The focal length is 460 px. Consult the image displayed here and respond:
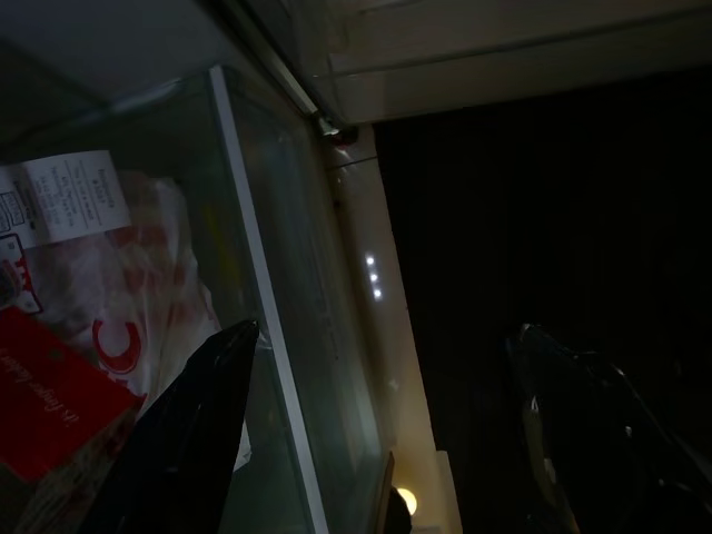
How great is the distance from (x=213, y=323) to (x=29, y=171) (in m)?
0.142

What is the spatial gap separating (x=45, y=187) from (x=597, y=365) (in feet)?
0.781

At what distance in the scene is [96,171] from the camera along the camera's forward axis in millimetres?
228

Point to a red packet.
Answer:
[57, 401]

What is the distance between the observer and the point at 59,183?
21.5 cm

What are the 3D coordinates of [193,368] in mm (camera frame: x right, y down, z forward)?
(-32, 20, 85)

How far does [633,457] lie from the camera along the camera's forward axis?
67 millimetres

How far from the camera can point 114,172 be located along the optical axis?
0.238 metres

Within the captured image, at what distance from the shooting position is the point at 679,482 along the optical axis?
2.45 inches

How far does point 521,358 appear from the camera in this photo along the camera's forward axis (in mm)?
107

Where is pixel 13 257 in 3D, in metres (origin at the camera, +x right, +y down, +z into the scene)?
(-0.160, -0.003, 0.207)

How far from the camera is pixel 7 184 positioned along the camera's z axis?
204 millimetres

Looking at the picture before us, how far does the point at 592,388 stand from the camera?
0.255 ft
